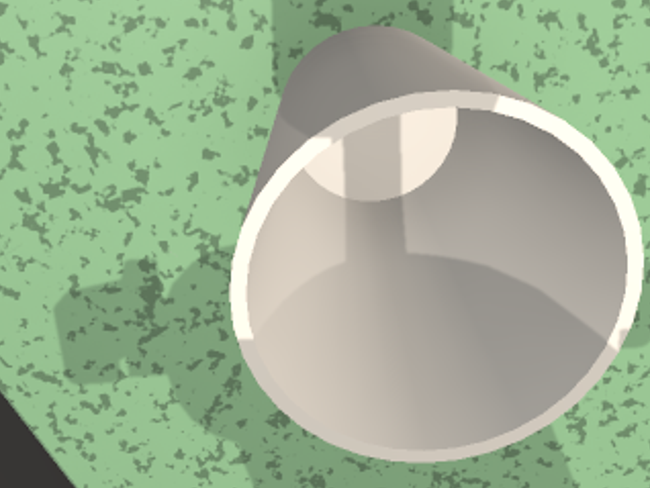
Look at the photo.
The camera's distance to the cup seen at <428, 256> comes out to 256 millimetres.
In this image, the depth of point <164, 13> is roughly 265 millimetres.
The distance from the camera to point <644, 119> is 287 millimetres.
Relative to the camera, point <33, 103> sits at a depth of 272 millimetres.
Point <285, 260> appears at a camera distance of 226 millimetres.
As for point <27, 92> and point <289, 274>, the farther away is point <27, 92>.
